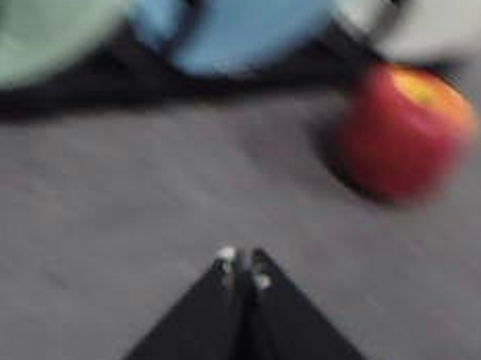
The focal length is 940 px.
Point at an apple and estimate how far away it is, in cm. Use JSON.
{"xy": [409, 127], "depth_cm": 50.9}
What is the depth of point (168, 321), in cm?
10.7
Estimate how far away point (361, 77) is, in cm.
62.9
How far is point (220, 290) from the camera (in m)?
0.116
